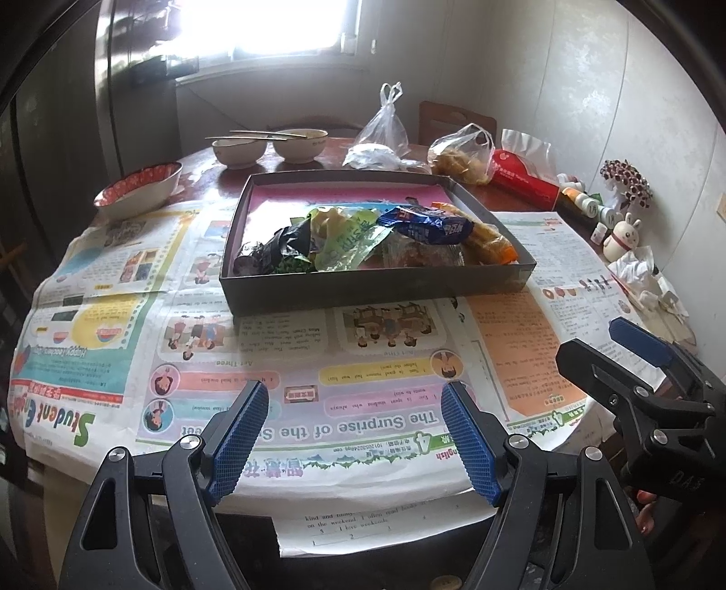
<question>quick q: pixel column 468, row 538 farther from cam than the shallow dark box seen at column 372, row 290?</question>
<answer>no</answer>
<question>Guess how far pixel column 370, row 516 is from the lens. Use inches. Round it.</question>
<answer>5 in</answer>
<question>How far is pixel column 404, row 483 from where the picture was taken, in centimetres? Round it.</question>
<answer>14 cm</answer>
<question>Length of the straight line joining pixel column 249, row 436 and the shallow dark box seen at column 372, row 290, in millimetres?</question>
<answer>160 mm</answer>
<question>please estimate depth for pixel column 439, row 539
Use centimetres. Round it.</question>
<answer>12 cm</answer>
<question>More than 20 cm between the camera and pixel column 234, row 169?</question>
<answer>yes</answer>
